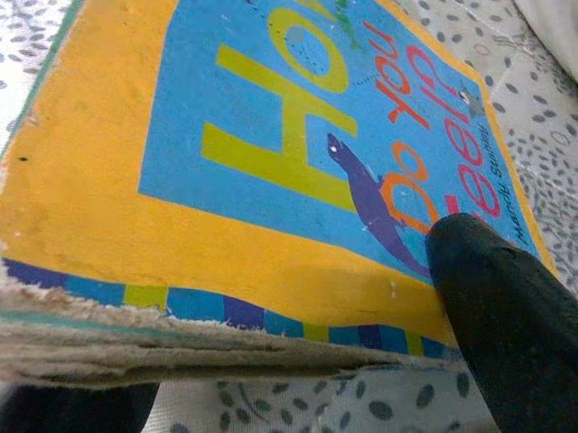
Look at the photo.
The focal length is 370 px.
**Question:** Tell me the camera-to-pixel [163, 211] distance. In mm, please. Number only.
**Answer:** 65

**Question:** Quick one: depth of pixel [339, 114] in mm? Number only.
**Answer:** 111

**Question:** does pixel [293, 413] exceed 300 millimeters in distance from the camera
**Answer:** no

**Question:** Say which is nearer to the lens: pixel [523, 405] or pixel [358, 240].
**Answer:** pixel [523, 405]

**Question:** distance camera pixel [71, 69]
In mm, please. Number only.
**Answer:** 69

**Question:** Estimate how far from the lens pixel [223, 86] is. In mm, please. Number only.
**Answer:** 88

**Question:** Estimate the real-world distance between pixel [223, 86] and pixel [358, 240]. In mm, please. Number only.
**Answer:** 50

